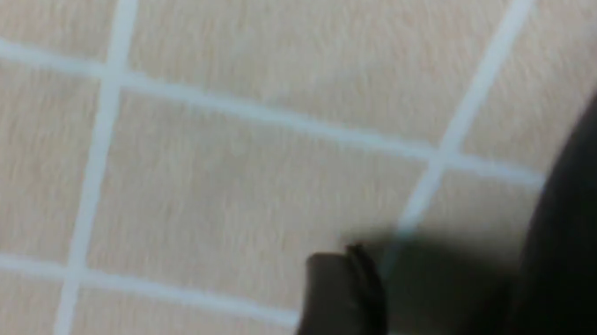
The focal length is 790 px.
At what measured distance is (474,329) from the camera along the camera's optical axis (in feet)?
0.458

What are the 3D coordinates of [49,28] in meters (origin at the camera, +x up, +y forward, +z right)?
(0.019, 0.103, -0.033)

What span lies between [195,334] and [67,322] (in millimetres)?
22

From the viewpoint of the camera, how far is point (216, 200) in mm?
122

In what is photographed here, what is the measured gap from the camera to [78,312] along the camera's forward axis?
0.450 feet

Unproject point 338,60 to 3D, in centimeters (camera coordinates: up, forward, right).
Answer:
(1.5, 10.7, 0.5)

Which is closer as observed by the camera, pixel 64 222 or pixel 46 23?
pixel 46 23

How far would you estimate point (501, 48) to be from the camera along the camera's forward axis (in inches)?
4.20

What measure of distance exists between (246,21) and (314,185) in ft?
0.096

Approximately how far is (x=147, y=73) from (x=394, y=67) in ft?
0.110

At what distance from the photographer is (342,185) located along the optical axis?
120 mm

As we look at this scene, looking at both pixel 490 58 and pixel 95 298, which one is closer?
pixel 490 58

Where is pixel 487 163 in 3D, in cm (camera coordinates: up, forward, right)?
(0.1, 11.8, 2.7)

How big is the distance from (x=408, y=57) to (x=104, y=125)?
4.4cm

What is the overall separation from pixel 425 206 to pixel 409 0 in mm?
35

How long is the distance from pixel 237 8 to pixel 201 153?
0.024m

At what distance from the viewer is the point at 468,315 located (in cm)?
13.8

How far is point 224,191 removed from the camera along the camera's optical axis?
121mm

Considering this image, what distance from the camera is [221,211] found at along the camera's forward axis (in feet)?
0.405

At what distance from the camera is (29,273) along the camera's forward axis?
0.131 meters

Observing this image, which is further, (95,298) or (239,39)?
(95,298)
